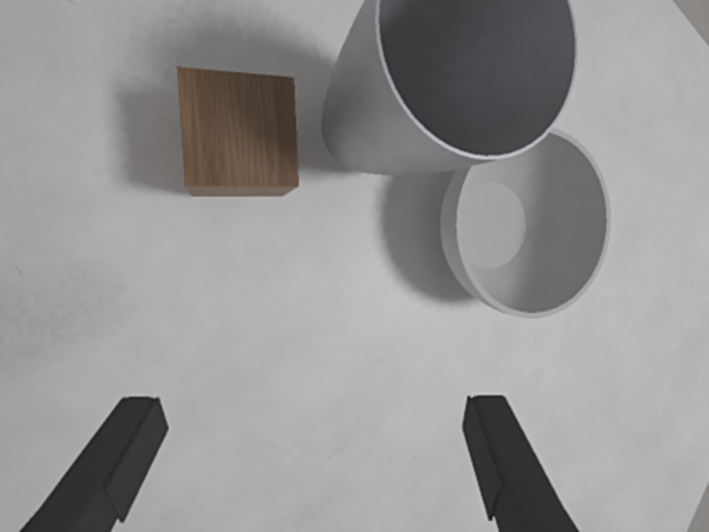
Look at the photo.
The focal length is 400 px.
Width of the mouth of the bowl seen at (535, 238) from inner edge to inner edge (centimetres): 12.3
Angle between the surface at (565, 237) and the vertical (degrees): 29
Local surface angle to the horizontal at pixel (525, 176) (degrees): 44
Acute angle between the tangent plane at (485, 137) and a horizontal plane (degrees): 86
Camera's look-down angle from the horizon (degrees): 71
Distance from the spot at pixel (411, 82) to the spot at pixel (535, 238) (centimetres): 16.3
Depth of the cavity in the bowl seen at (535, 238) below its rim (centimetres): 5.1
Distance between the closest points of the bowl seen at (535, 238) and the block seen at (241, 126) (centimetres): 10.1
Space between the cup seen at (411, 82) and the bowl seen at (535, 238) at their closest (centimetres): 2.2
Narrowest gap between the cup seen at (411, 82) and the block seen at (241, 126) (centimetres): 1.8
